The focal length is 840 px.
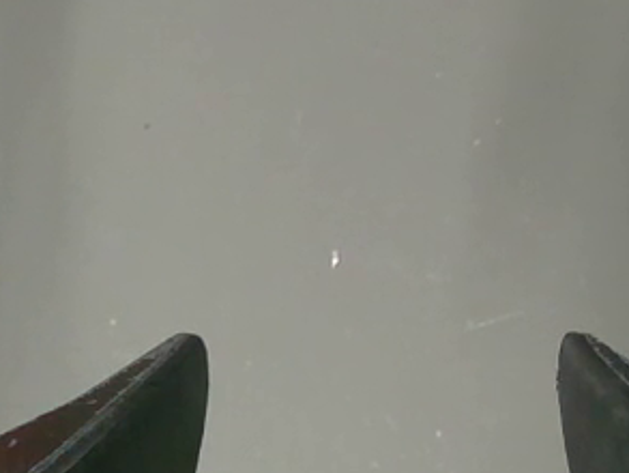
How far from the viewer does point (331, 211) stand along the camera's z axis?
0.33 meters

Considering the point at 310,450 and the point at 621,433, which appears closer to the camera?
the point at 621,433

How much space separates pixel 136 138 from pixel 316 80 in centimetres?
11.9

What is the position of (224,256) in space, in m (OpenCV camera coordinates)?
(-0.039, 0.009, 0.376)

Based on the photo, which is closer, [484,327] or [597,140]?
[597,140]

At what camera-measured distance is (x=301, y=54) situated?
337mm

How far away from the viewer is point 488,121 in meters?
0.28

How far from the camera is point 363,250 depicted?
32.1 centimetres

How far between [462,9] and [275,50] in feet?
0.30

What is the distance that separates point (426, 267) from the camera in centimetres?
30.2

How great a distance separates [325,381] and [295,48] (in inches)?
5.26

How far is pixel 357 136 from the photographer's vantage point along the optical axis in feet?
1.05

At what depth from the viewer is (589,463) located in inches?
4.95

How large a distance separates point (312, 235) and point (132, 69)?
13.9cm

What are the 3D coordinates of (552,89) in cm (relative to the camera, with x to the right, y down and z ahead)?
(7.6, -4.7, 26.2)

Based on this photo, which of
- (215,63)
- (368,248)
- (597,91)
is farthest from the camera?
(215,63)

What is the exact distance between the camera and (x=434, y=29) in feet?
0.96

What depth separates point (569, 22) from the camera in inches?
10.12

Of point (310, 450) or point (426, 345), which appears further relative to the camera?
point (310, 450)

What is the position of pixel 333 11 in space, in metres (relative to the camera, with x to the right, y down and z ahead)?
(0.008, -0.086, 0.324)

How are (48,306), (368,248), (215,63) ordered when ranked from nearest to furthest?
(368,248)
(215,63)
(48,306)

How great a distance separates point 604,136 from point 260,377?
0.18 m

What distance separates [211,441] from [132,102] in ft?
0.54
